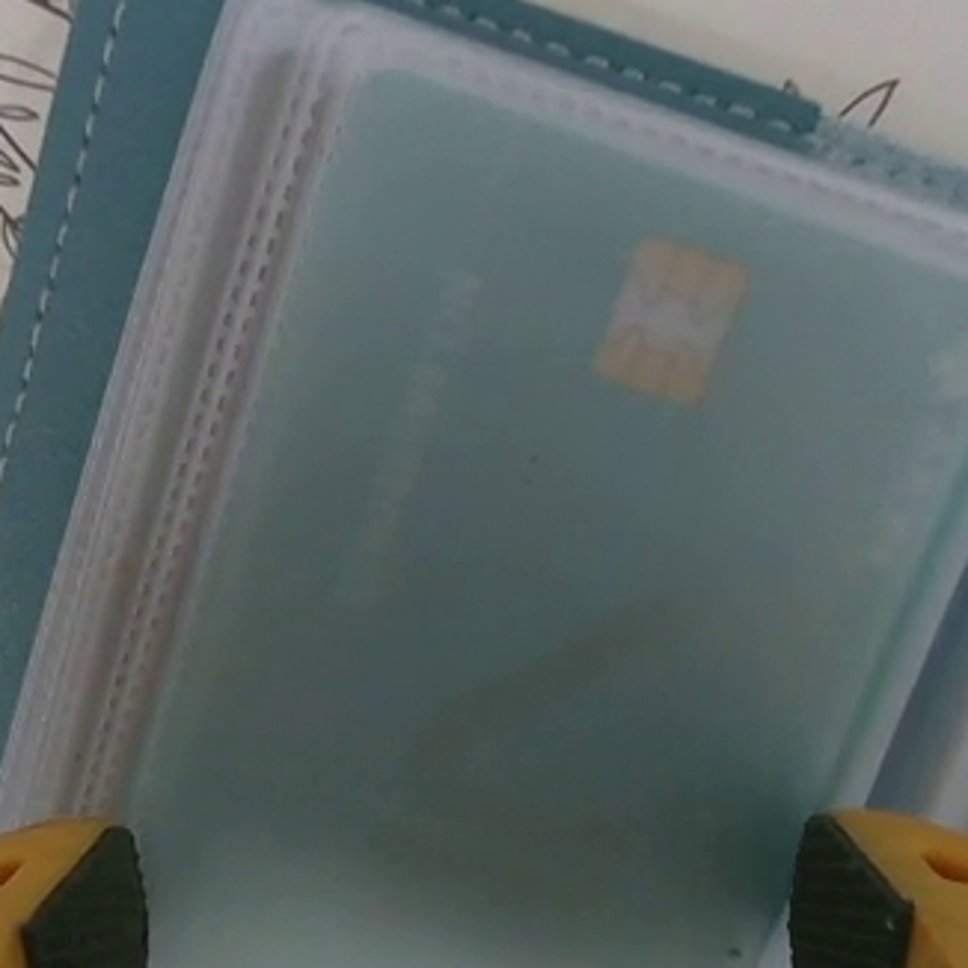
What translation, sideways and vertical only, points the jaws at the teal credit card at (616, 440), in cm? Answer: 1.1 cm right, 3.3 cm up.
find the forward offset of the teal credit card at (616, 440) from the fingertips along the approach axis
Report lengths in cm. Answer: 1.1 cm.
